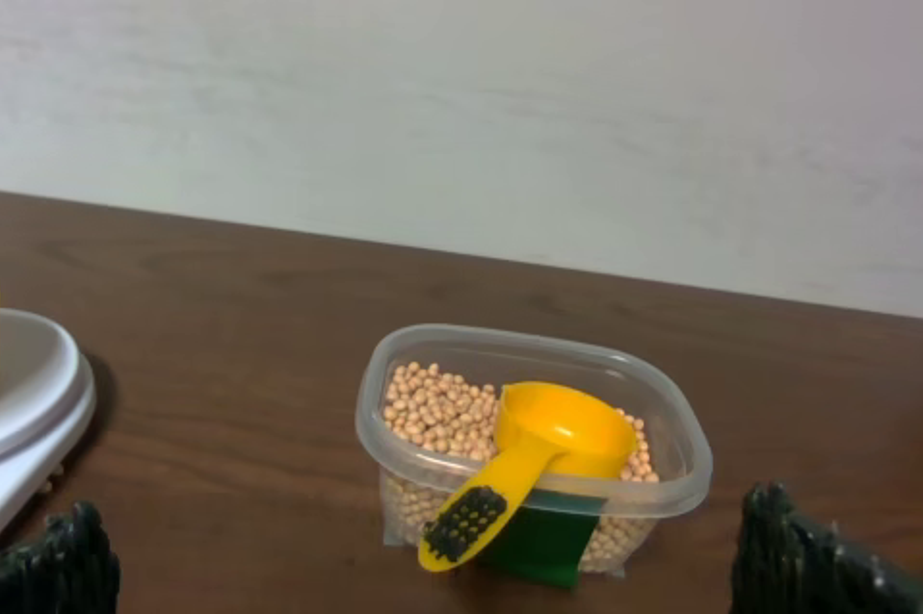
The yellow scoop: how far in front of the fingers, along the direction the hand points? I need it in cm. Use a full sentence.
The forward distance from the fingertips along the approach axis to the yellow scoop is 15.0 centimeters.

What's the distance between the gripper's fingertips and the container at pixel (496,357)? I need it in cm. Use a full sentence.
The Euclidean distance from the gripper fingertips to the container at pixel (496,357) is 25.5 centimeters.

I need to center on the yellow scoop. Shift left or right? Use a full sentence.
In the photo, the yellow scoop is found to the right of the gripper.

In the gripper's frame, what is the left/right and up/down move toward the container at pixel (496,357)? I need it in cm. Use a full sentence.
To center the container at pixel (496,357) on the tool axis, the gripper moves 4.6 centimeters to the right and 7.9 centimeters down.

